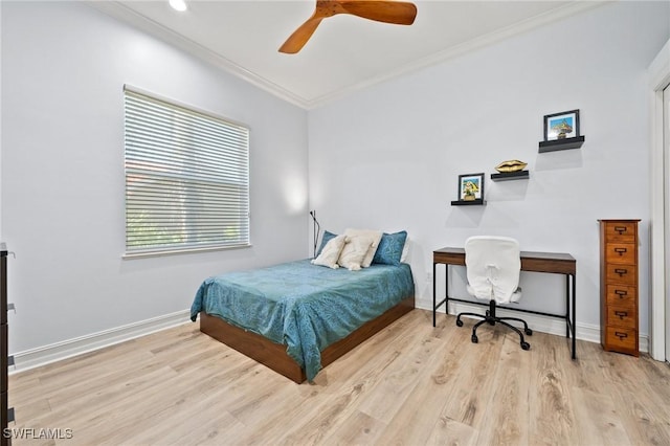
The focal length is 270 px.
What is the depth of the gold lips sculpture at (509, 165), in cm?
270.1
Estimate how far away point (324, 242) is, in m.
3.918
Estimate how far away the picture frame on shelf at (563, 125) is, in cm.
253.9
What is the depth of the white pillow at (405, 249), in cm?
345.5
